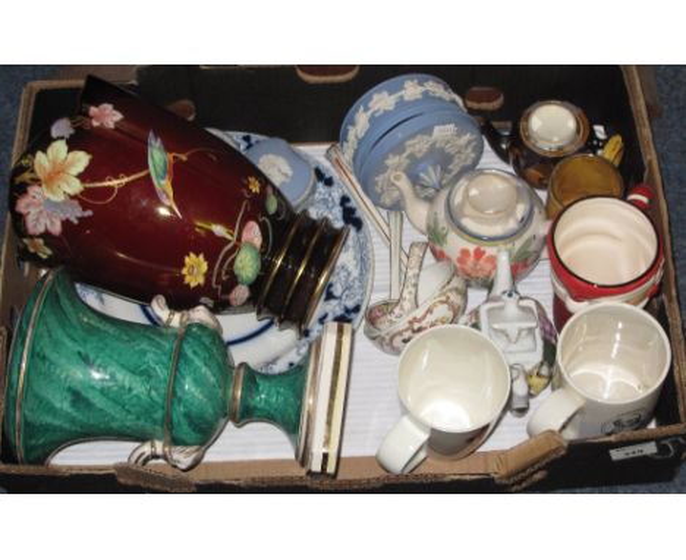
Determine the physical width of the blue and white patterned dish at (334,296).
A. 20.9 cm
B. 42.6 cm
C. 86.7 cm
A
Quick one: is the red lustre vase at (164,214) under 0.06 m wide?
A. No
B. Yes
A
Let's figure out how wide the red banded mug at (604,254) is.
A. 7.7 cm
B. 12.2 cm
B
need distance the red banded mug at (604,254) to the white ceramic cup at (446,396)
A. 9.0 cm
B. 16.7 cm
B
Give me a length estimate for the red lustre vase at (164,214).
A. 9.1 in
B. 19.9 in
A
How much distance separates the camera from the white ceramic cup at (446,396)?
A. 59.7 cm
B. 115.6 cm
B
